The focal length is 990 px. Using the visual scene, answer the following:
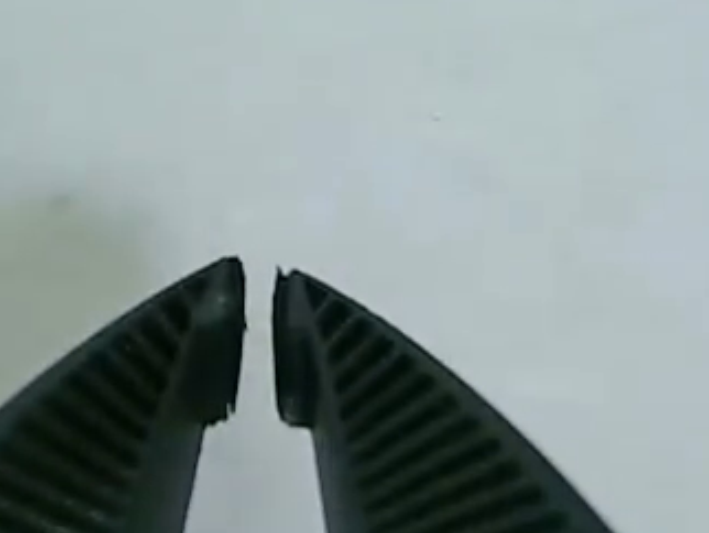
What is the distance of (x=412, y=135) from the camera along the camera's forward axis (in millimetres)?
155

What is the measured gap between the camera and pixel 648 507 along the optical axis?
0.177m

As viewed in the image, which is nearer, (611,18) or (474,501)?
(474,501)

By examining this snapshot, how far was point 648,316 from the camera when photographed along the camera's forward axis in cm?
17.0

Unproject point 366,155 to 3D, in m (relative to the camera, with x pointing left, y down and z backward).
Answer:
(-0.002, -0.017, -0.154)

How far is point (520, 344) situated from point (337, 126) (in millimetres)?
48

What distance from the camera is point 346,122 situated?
0.499ft

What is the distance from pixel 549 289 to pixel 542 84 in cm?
3.4

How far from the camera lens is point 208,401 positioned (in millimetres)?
124

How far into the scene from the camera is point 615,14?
0.159 m

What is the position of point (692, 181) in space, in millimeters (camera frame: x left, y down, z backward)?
(-56, -14, -167)

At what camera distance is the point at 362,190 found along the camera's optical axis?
0.155 metres

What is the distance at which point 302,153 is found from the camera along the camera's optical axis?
151 millimetres

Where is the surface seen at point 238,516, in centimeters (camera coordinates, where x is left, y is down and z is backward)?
(1.8, 3.9, -15.9)

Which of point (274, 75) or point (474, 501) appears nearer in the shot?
point (474, 501)

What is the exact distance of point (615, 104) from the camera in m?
0.162

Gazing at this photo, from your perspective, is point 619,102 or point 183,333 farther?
point 619,102

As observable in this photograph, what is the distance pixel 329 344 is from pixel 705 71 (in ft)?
0.282

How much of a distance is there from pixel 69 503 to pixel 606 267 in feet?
0.337

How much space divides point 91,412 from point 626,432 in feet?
0.333

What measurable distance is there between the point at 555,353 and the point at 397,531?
0.080 meters
